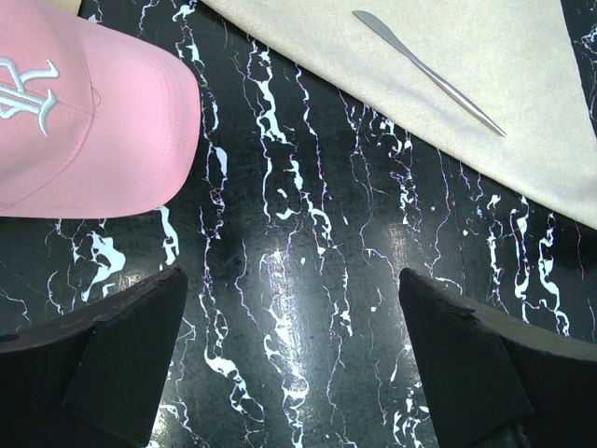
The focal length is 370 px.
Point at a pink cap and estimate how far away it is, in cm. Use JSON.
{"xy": [84, 121], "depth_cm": 25.2}
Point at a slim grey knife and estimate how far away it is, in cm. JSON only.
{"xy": [429, 70], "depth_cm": 39.0}
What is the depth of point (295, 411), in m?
0.35
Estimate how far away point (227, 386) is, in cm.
33.4
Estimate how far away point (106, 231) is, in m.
0.31
